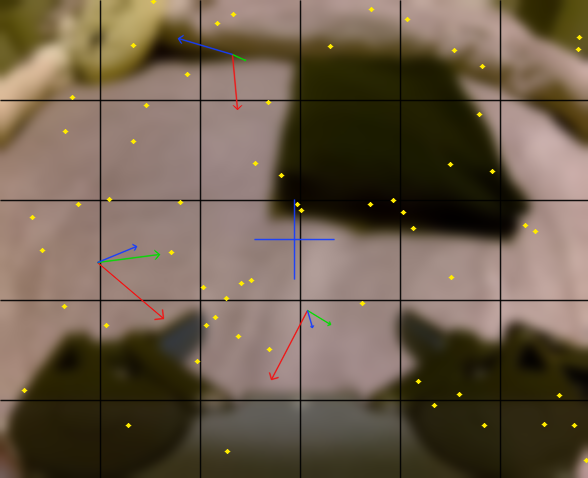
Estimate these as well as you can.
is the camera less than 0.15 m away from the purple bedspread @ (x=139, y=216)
no
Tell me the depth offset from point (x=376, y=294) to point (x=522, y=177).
about 0.098 m
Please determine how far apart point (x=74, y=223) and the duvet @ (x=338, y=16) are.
about 0.566 m
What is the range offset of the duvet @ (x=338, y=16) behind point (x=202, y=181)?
about 0.142 m
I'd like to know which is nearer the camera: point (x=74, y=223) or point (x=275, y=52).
point (x=74, y=223)
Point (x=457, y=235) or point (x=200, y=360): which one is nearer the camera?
point (x=200, y=360)
